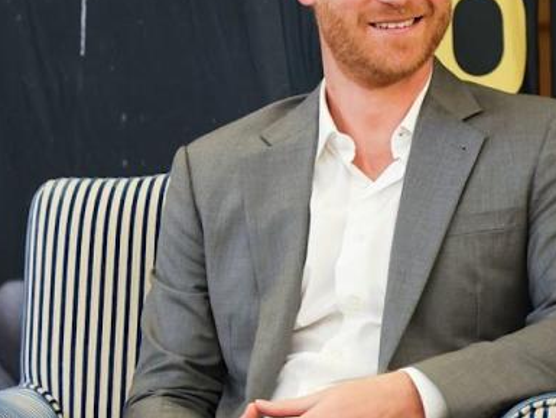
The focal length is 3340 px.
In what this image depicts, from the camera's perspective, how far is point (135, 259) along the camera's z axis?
643 cm

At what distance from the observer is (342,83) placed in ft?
19.4

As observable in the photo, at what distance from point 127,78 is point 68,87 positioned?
0.14 m

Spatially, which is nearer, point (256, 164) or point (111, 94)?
point (256, 164)

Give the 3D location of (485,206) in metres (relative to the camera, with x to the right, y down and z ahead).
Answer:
(0.35, 0.00, 5.55)

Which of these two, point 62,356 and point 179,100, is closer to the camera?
point 62,356

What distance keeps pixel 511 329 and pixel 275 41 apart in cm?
213

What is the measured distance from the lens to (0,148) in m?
7.73

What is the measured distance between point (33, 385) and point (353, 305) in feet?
3.22

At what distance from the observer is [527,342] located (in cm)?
514

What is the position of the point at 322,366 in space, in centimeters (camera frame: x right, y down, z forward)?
(7, 26, 548)

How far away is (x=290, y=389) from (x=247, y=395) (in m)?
0.07

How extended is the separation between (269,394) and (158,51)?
2270 millimetres

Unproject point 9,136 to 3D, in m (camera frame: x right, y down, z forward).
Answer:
(-0.62, -0.17, 7.72)

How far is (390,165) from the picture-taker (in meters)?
5.75

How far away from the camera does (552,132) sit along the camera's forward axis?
222 inches

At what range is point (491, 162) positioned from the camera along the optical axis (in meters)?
5.61

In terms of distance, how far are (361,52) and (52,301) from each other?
0.96 meters

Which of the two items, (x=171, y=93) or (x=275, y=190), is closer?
(x=275, y=190)

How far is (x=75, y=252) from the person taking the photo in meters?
6.42

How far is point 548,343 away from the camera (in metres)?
5.14
